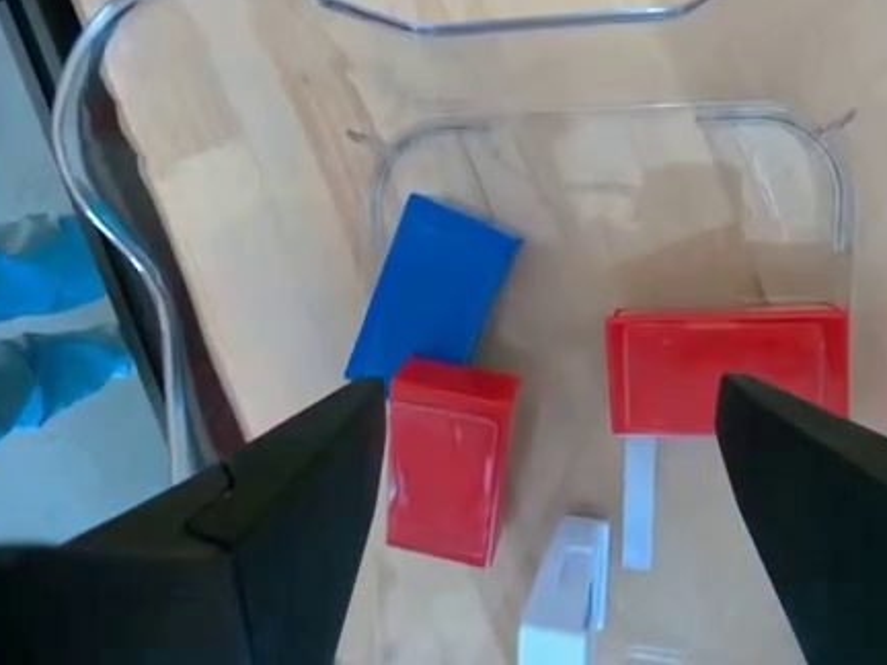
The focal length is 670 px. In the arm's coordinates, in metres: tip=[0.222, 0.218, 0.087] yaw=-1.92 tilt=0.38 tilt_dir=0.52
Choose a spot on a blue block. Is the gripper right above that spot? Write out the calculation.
Blue block: at (450, 255)
Going straight down, the gripper lands at: (618, 325)
Error right in the image ≈ -0.050 m
Error up in the image ≈ 0.018 m
Image right, in the arm's axes = (cos(yaw), sin(yaw)) = (cos(-1.92), sin(-1.92)) = (-0.342, -0.940)
Image up, in the arm's axes = (-sin(yaw), cos(yaw)) = (0.940, -0.342)
Move = error right * image right + error up * image up = -0.050 * (-0.342, -0.940) + 0.018 * (0.940, -0.342) = (0.034, 0.041) m
Goal = tip + move = (0.222, 0.218) + (0.034, 0.041) = (0.256, 0.259) m
Length of the move = sqrt(0.034^2 + 0.041^2) = 0.053 m
Lined up (within 0.02 m)? 0.053 >= 0.02, so no
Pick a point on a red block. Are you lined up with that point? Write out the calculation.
Red block: at (450, 401)
Going straight down, the gripper lands at: (618, 325)
Error right in the image ≈ -0.044 m
Error up in the image ≈ -0.021 m
Image right, in the arm's axes = (cos(yaw), sin(yaw)) = (cos(-1.92), sin(-1.92)) = (-0.342, -0.940)
Image up, in the arm's axes = (-sin(yaw), cos(yaw)) = (0.940, -0.342)
Move = error right * image right + error up * image up = -0.044 * (-0.342, -0.940) + (-0.021) * (0.940, -0.342) = (-0.005, 0.049) m
Goal = tip + move = (0.222, 0.218) + (-0.005, 0.049) = (0.217, 0.267) m
Length of the move = sqrt((-0.005)^2 + 0.049^2) = 0.049 m
Lined up (within 0.02 m)? 0.049 >= 0.02, so no
